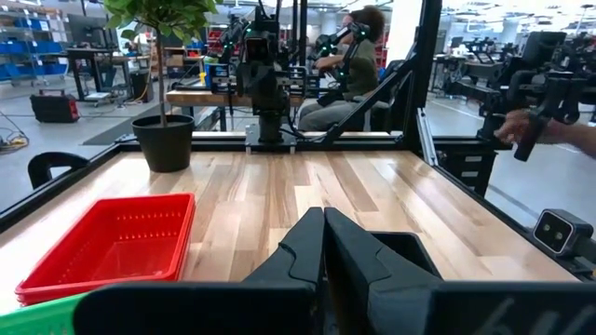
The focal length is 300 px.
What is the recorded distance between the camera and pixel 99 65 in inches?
175.93

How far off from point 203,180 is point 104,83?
16.707 feet

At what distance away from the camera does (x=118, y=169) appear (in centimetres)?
64.8

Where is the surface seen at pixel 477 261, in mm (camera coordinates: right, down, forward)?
(233, 120, 393)

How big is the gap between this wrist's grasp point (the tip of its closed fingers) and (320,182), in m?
0.50

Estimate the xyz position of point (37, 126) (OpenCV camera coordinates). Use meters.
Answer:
(-3.141, -0.526, 3.570)

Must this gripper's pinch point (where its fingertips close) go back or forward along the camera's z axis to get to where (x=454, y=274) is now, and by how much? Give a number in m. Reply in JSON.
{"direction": "forward", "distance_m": 0.258}

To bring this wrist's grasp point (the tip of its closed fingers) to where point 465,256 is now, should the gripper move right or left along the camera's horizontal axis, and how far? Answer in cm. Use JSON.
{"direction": "right", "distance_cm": 21.1}

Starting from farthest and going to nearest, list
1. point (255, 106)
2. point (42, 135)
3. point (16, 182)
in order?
point (42, 135) > point (16, 182) > point (255, 106)

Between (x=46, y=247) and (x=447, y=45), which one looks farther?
(x=447, y=45)

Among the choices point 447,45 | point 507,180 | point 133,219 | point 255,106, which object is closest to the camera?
point 133,219

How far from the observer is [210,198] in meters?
0.54

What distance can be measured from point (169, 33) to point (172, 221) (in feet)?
1.18

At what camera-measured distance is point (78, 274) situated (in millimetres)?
306

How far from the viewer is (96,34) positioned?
14.578 feet

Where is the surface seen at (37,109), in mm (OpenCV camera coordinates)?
(-3104, -719, 3528)

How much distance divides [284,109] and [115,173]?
0.40 meters

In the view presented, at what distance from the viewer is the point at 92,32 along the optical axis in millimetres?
4421

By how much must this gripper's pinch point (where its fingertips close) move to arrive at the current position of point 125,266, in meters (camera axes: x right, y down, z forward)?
(-0.214, 0.094, 0.239)

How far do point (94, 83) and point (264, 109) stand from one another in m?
4.96

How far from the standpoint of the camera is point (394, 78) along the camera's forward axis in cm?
77.6

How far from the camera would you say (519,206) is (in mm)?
2303

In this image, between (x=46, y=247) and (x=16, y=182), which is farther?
(x=16, y=182)

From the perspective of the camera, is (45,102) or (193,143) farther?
(45,102)

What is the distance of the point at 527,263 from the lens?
1.277 feet

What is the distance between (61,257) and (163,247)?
0.356ft
